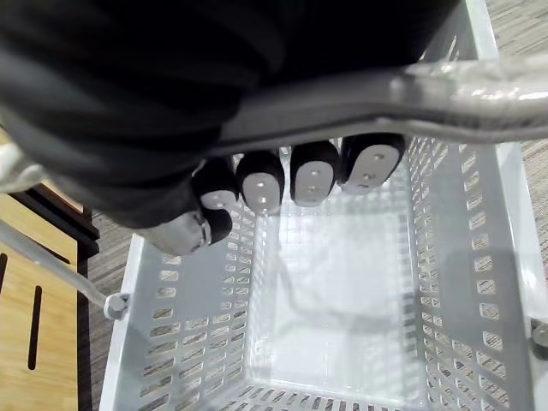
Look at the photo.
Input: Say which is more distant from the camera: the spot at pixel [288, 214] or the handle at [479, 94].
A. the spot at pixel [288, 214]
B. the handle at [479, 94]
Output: A. the spot at pixel [288, 214]
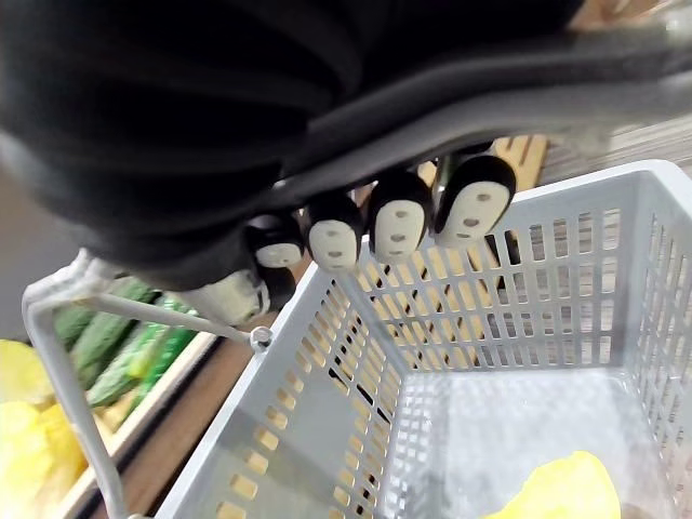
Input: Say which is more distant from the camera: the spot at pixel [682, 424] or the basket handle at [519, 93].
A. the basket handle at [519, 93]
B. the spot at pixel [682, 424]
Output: B. the spot at pixel [682, 424]
